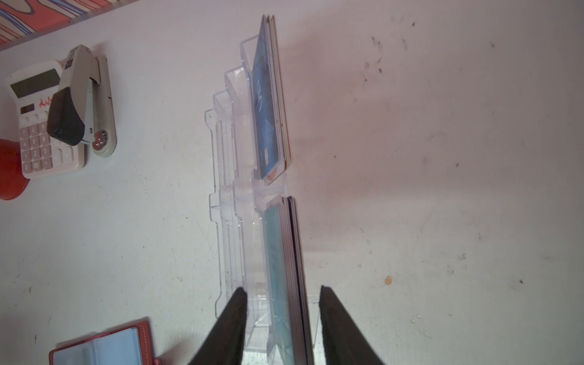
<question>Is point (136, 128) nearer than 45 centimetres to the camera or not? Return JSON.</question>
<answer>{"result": true}</answer>
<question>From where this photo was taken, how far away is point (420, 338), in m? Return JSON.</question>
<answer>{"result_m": 0.186}</answer>
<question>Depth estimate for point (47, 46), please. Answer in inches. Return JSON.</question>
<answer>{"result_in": 13.8}</answer>
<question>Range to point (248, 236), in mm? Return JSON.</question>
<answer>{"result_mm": 229}</answer>
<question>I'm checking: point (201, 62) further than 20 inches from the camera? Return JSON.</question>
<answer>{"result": false}</answer>
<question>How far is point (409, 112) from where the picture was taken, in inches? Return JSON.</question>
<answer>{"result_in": 8.3}</answer>
